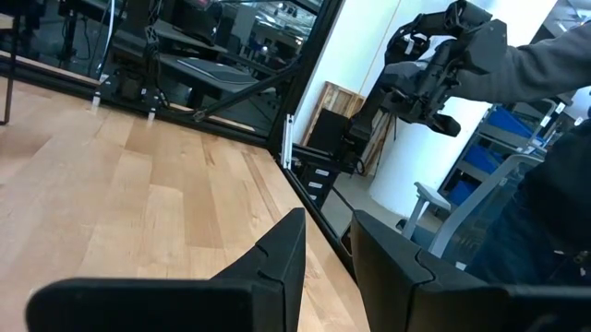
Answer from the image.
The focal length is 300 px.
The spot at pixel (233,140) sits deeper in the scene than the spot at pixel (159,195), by 0.365 m.
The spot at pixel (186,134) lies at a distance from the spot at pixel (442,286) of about 0.708 m.
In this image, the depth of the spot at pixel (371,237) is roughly 0.083 m.
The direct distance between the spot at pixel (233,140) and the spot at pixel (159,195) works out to 0.384 m.
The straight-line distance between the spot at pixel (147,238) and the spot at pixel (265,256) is 0.322 m.
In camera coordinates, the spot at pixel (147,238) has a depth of 0.340 m.
